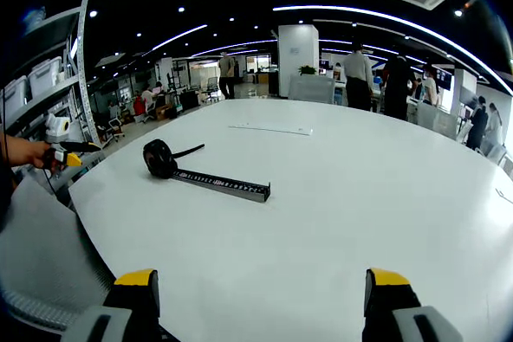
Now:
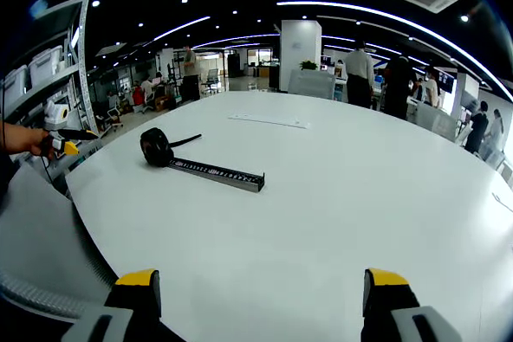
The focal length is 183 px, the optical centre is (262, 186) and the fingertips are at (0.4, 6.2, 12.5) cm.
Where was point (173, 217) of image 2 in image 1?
[179, 229]
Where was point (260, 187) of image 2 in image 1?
[266, 196]
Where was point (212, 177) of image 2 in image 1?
[217, 187]
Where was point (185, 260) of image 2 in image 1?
[191, 269]
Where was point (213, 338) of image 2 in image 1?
out of view
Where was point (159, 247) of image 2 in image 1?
[163, 257]
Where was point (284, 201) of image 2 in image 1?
[290, 210]
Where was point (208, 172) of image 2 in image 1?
[213, 183]
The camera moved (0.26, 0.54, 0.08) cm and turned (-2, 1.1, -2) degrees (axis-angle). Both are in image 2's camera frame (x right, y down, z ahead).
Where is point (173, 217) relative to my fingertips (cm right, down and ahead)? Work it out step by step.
Match in image 1: (179, 229)
Lens distortion: small
Without the rotation = (179, 229) rotated by (2, -1.1, 2) degrees = (174, 220)
Parallax in y = 220 - 217 = 3 px, too small to triangulate
Depth ≈ 26.6 cm
Right of the camera ≈ -14.3 cm
Down from the camera ≈ 5.1 cm
Offset = (right, down, depth) - fingertips = (-14.3, 5.1, 26.6) - (0.4, 6.2, 12.5) = (-14.7, -1.1, 14.1) cm
Is that point where the fingertips would close? no
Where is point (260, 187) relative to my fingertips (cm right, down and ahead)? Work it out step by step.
Match in image 1: (266, 196)
Lens distortion: small
Without the rotation = (266, 196) rotated by (2, -1.1, 2) degrees = (262, 190)
Parallax in y = 190 - 187 = 3 px, too small to triangulate
Depth ≈ 31.4 cm
Right of the camera = (x - centre x) × depth / focal length = (260 - 262) × 31.4 / 183 = -0.3 cm
Down from the camera = (y - centre y) × depth / focal length = (187 - 186) × 31.4 / 183 = 0.2 cm
Offset = (right, down, depth) - fingertips = (-0.3, 0.2, 31.4) - (0.4, 6.2, 12.5) = (-0.7, -6.0, 18.9) cm
Is that point where the fingertips would close? no
